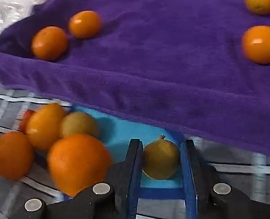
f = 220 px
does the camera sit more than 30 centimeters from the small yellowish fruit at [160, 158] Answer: no
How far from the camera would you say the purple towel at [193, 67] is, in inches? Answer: about 6.8 inches
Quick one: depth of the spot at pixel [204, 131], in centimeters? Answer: about 13.5 centimeters
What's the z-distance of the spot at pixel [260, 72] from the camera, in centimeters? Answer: about 15.1 centimeters
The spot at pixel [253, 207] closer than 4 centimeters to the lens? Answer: no
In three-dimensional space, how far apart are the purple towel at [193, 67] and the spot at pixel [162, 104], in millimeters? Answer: about 57 millimeters
